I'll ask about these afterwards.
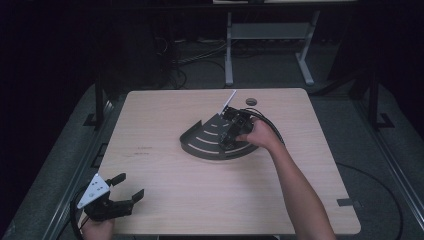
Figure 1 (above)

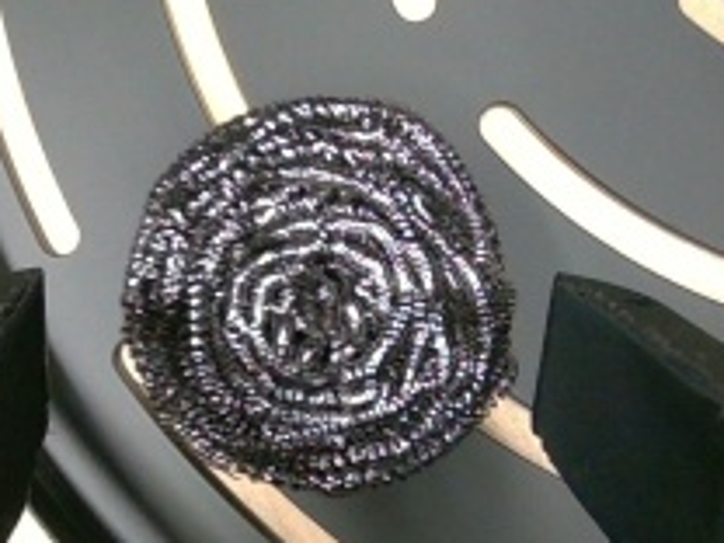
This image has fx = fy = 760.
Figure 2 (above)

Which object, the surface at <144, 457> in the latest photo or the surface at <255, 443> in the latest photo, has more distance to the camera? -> The surface at <144, 457> in the latest photo
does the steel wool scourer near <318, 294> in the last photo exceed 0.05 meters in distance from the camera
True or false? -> True
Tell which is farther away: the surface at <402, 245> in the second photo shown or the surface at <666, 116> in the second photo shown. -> The surface at <666, 116> in the second photo shown
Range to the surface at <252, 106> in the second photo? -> Roughly 0.143 meters
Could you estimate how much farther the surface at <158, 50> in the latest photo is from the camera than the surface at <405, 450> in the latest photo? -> Roughly 0.035 meters
